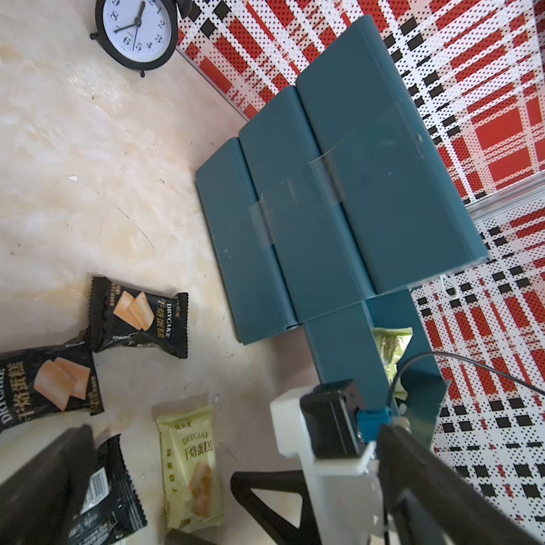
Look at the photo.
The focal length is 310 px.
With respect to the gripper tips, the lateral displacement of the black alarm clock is 104mm left.
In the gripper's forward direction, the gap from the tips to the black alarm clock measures 355mm.
